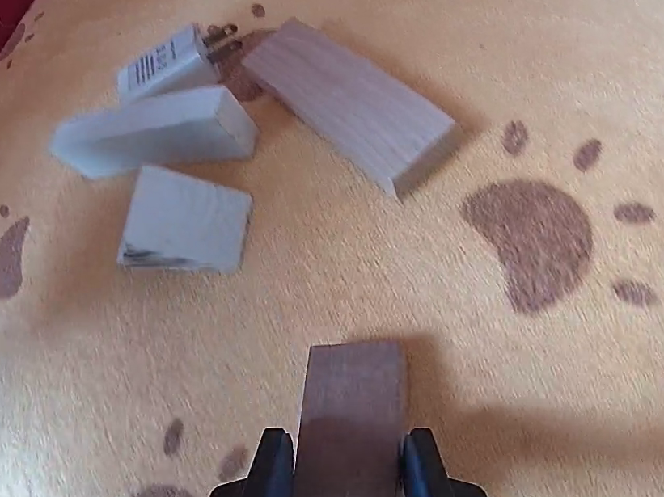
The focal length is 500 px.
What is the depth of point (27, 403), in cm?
18.7
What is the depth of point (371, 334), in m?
0.152
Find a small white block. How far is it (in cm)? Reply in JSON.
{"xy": [184, 224], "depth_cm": 16.1}
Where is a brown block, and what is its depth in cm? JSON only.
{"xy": [355, 385], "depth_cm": 12.8}
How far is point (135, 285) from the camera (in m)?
0.183
